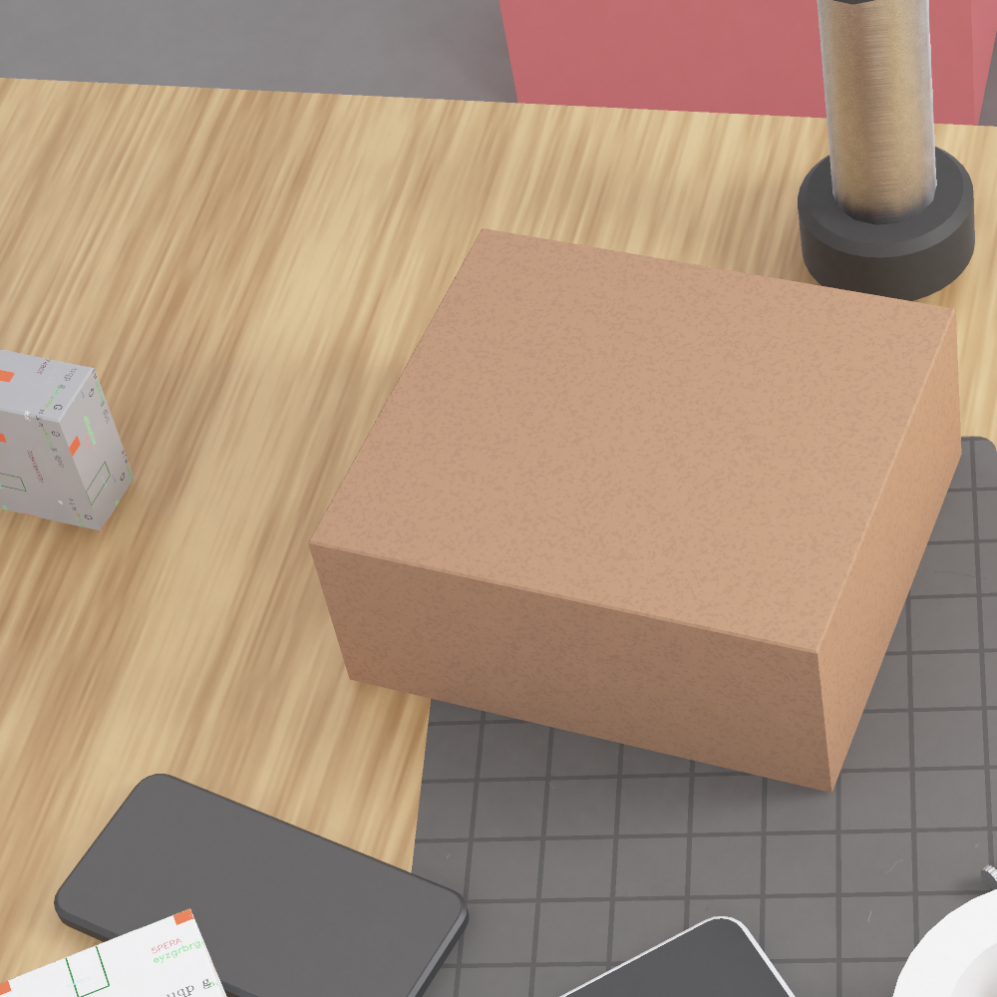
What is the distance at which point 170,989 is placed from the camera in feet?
3.04

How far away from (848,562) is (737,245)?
26.7 cm

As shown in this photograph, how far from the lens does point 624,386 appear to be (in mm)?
1058

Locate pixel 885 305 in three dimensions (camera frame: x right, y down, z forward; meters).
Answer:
(0.145, -0.072, 1.065)

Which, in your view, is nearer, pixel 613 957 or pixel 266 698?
pixel 613 957

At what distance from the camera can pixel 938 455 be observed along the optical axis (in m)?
1.08

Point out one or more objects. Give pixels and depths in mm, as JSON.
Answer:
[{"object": "phone", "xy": [262, 897], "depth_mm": 1020}]

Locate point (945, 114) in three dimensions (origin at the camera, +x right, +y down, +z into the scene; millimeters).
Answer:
(371, -319, 2351)

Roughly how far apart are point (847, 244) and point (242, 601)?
0.940 feet

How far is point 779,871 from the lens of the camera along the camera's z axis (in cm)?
100.5

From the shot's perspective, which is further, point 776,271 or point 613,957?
point 776,271

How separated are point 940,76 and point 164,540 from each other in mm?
1320

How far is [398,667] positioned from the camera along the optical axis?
107.1 centimetres

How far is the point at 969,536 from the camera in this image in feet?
3.58

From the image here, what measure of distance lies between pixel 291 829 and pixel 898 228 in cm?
35.5

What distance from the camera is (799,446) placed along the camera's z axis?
102.5cm

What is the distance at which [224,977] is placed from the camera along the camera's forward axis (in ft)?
3.28

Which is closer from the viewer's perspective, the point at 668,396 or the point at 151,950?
the point at 151,950
